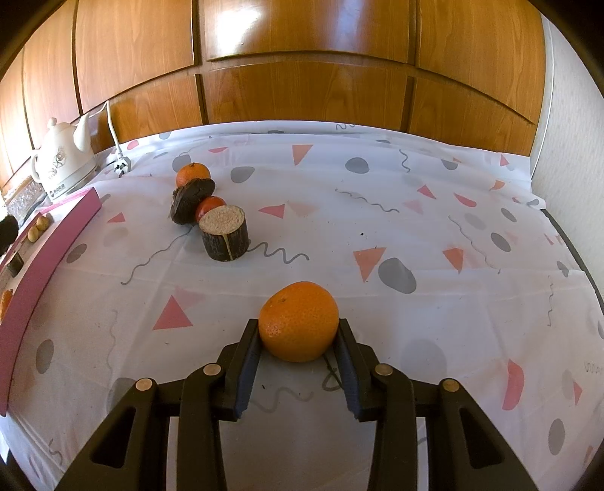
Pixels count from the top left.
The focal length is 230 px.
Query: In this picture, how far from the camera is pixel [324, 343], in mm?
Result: That's 101 millimetres.
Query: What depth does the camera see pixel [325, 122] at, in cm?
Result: 35.1 centimetres, roughly.
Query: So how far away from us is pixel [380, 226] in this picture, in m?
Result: Its depth is about 0.190 metres.
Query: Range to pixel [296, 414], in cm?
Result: Pixel [296, 414] sits about 9.1 centimetres away.
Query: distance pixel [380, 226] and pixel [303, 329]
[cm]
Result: That's roughly 12.9 centimetres.
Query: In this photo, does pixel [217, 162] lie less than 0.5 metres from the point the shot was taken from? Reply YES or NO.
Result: YES
